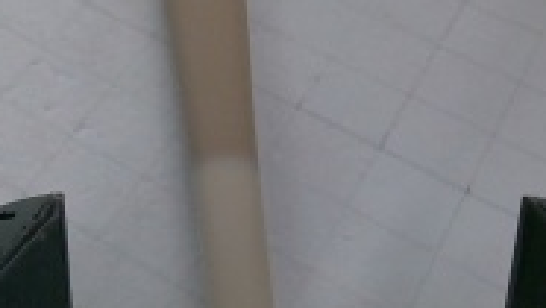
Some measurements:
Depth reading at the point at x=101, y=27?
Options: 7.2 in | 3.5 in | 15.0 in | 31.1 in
7.2 in
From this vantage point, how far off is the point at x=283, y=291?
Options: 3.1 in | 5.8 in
5.8 in
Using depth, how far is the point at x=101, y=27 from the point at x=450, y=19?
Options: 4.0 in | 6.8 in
4.0 in
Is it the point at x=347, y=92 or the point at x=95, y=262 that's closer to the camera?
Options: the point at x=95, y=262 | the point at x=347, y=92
the point at x=95, y=262
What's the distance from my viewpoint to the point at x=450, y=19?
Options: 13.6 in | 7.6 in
7.6 in
